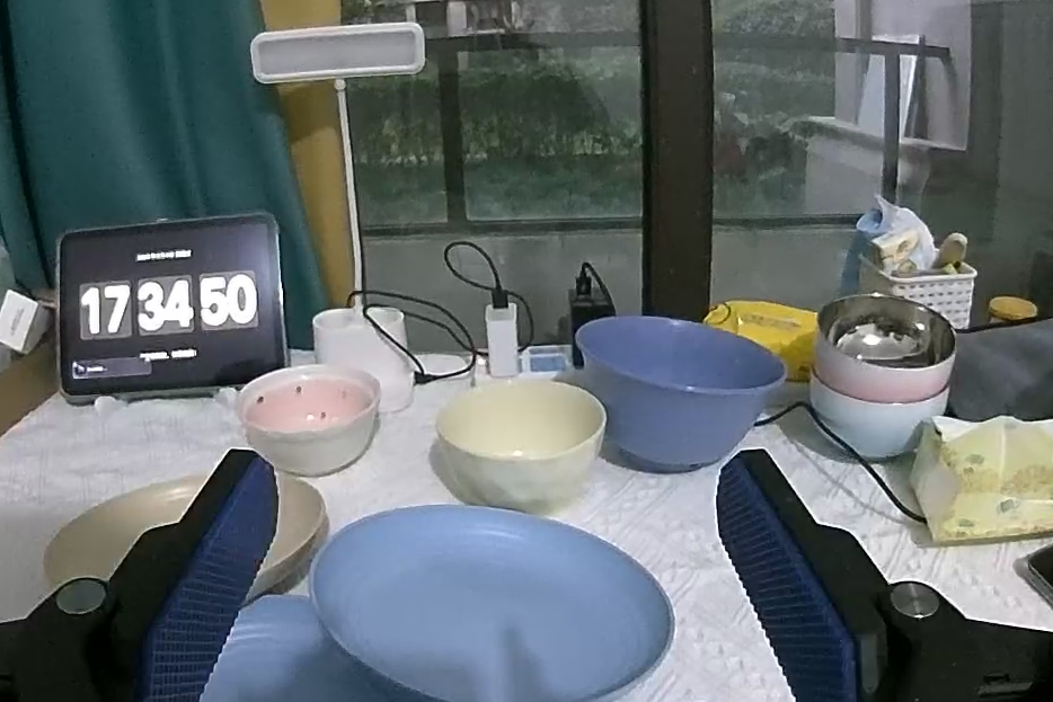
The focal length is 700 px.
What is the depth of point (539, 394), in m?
0.53
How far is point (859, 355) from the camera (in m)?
0.50
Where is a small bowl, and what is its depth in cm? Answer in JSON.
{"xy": [534, 418], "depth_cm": 53.5}
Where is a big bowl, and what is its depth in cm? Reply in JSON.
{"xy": [684, 393], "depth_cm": 44.6}
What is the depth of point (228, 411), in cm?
62.5
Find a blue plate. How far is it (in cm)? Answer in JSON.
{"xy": [490, 612], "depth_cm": 36.4}
